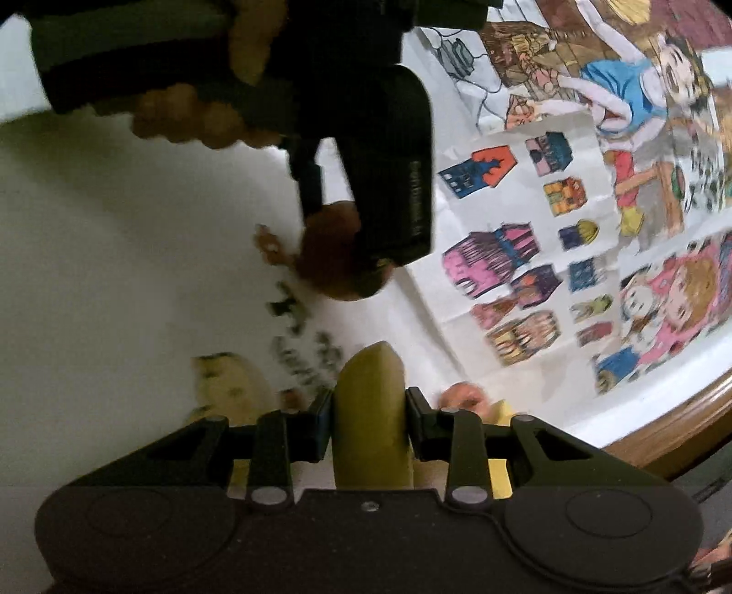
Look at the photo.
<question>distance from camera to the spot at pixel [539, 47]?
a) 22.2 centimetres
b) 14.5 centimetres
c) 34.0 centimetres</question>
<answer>a</answer>
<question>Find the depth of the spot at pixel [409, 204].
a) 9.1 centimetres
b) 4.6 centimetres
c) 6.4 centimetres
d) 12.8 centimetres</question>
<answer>d</answer>
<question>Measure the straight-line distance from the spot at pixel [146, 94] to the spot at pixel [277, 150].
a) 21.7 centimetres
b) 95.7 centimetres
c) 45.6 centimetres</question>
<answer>a</answer>
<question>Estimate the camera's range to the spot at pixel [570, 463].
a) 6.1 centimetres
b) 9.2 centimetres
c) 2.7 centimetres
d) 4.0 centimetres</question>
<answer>a</answer>
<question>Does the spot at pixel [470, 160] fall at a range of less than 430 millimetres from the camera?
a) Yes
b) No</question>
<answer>a</answer>
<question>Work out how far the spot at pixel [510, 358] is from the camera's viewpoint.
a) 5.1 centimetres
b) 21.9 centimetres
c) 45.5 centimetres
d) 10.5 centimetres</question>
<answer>c</answer>
